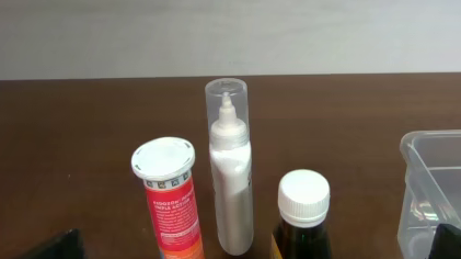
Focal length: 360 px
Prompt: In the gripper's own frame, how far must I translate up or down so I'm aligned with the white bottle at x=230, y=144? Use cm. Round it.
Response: 6 cm down

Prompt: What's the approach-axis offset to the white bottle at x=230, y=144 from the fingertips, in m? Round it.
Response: ~0.15 m

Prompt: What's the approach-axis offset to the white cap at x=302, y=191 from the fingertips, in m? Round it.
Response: ~0.09 m

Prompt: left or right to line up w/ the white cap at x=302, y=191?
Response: right

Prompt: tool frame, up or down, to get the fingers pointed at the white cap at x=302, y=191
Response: down

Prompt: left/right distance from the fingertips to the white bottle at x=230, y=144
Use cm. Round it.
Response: 2 cm left

